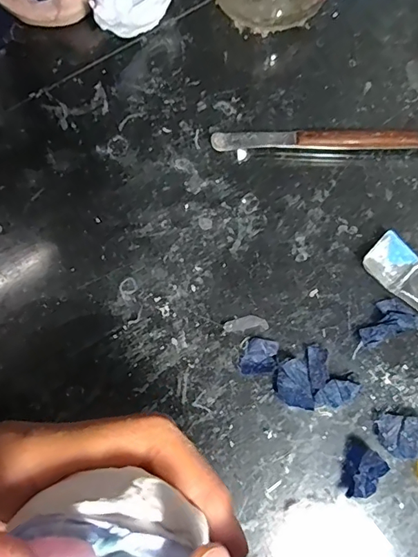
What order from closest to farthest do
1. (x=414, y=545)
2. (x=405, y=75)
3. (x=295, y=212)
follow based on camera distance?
(x=414, y=545)
(x=295, y=212)
(x=405, y=75)

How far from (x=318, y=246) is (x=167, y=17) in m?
0.177

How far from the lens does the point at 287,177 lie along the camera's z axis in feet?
0.895

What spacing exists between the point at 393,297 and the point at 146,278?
5.28 inches

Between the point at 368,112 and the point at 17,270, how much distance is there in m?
0.225

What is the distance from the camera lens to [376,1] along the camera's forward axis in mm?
310

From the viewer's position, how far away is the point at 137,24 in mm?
289

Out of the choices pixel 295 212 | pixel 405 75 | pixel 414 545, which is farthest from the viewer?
pixel 405 75

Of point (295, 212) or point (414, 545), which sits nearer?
point (414, 545)

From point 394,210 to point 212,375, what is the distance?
0.140 metres

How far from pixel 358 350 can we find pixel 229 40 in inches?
8.22

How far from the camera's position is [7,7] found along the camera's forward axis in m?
0.293

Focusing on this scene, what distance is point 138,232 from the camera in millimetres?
263

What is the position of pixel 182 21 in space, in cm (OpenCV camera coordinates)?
(-1.7, -16.5, 30.6)

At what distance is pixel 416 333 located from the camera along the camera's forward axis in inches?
9.49

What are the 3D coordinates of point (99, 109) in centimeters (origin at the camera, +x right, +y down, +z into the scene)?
(-6.5, -10.1, 28.7)

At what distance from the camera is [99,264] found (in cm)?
25.9

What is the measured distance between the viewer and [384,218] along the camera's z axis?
262 mm

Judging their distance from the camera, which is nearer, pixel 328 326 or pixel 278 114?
pixel 328 326

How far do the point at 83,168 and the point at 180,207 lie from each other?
6.2 cm

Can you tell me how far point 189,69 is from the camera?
0.966 feet

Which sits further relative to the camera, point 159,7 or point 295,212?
point 159,7

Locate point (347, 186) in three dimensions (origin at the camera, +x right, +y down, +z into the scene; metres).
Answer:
(0.081, -0.054, 0.270)
